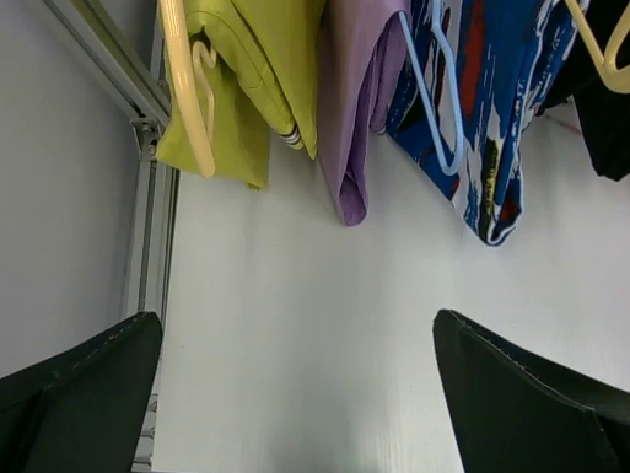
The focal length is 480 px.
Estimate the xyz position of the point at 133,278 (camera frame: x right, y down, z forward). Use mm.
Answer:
(-220, 51, 569)

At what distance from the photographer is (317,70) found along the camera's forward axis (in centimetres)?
45.9

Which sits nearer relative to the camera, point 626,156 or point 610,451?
point 610,451

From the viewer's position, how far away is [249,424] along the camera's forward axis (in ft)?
1.709

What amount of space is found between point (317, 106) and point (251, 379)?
306 millimetres

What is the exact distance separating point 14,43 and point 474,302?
0.516m

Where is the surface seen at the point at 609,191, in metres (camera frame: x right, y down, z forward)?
(0.340, -0.052, 0.570)

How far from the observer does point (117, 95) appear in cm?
54.1

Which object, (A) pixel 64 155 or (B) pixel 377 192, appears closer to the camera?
(A) pixel 64 155

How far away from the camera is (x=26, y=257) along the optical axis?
41.5 cm

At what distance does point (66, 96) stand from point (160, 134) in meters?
0.136

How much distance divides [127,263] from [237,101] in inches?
11.61

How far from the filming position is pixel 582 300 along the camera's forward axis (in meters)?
0.534

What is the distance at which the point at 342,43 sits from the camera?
1.297ft

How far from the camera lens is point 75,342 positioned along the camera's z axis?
0.490 metres

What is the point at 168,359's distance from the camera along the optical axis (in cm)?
54.9

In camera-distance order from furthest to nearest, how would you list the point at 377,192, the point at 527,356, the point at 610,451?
the point at 377,192, the point at 527,356, the point at 610,451

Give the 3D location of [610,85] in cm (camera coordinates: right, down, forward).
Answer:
(13.3, -6.8, 22.4)

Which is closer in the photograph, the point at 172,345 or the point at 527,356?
the point at 527,356

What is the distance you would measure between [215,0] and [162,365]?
0.412 m

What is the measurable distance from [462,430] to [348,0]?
0.334 meters

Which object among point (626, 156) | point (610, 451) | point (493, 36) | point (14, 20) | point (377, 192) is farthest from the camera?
point (377, 192)

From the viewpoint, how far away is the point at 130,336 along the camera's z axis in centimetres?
12.2
